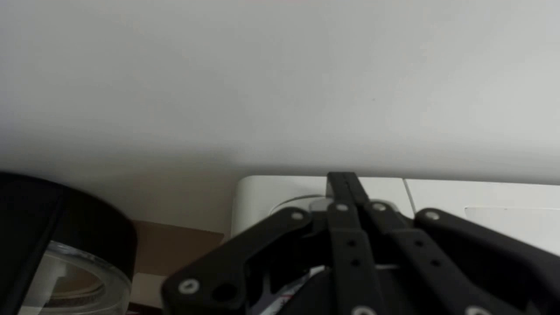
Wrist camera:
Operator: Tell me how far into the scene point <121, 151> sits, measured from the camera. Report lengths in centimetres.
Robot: 19.5 cm
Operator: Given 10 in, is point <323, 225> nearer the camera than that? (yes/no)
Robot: yes
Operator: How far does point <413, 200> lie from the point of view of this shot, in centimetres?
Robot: 19.0 cm
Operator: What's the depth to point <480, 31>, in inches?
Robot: 5.6 in
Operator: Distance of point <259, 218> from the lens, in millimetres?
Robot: 169 mm
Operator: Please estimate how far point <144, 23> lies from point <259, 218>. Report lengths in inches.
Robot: 4.2 in
